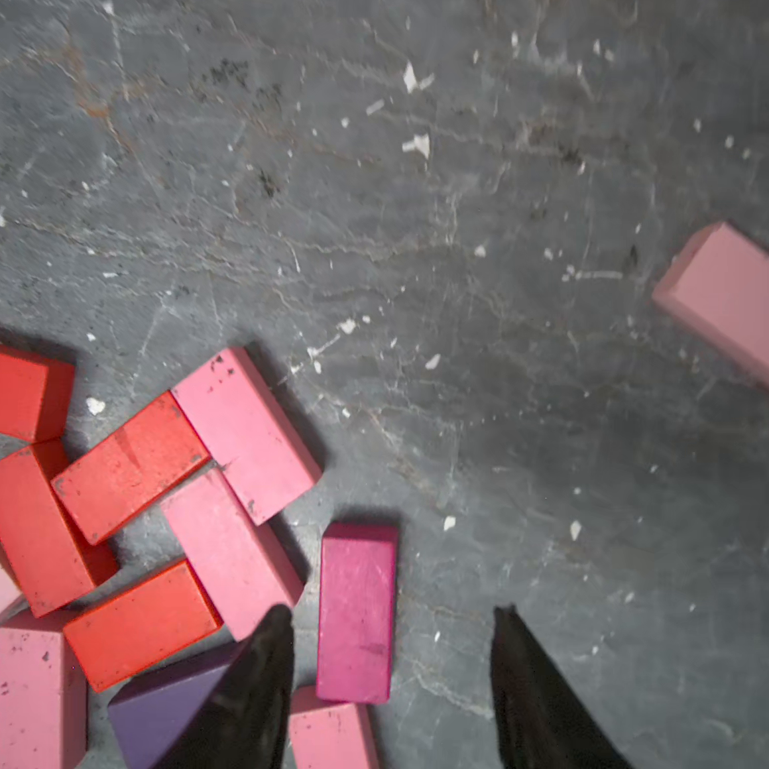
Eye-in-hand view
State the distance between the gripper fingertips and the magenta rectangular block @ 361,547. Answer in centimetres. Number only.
7.8

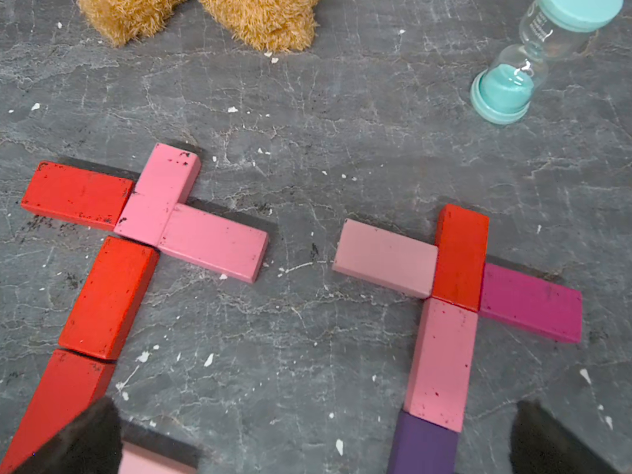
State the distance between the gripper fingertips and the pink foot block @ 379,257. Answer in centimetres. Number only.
15.0

